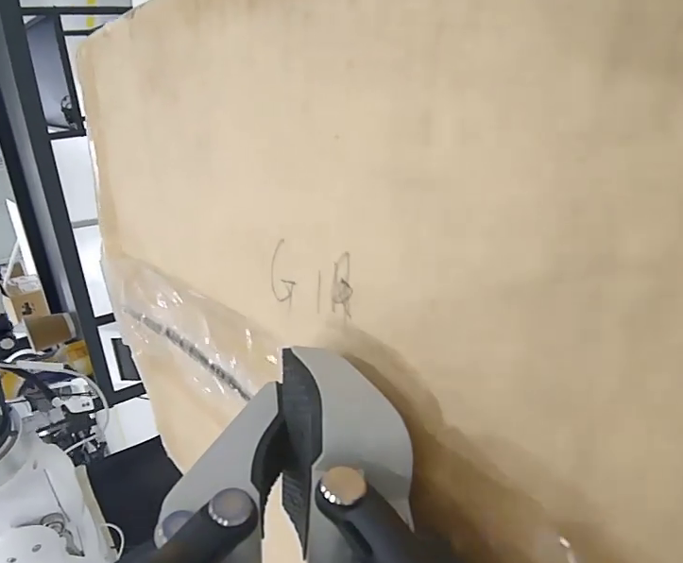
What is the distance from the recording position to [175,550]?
2.60 inches

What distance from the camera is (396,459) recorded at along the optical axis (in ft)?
0.29

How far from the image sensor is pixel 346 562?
0.246ft

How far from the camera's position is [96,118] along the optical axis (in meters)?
0.23

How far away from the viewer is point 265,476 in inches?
3.69

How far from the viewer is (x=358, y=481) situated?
0.255 feet

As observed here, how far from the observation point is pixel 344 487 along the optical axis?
76 mm

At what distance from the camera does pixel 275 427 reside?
100mm

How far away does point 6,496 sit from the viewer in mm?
283
